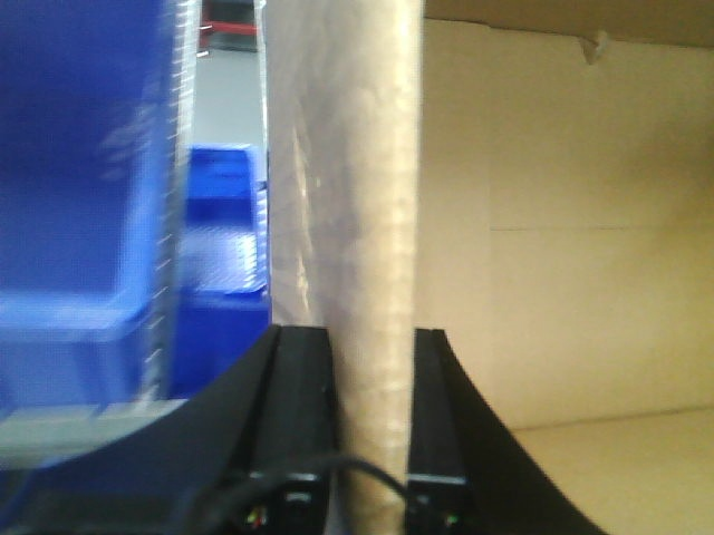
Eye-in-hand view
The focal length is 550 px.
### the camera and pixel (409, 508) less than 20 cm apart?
Yes.

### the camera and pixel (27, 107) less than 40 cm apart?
No.

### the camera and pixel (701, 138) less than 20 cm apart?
No.

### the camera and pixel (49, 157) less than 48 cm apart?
No.

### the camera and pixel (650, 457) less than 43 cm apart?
Yes.

